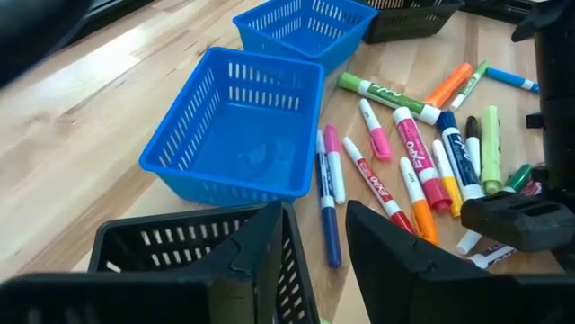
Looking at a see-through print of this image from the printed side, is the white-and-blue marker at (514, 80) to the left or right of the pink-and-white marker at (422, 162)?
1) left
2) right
2

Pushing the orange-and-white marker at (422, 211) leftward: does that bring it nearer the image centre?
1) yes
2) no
1

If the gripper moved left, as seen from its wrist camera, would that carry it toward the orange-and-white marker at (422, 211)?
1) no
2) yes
1

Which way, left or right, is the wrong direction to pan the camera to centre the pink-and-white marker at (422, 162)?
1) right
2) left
2

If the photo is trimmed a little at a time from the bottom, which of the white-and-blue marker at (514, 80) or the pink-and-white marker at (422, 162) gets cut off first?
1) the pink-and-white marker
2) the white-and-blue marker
1

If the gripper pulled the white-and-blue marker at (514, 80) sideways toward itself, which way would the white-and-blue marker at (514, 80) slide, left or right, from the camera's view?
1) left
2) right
1

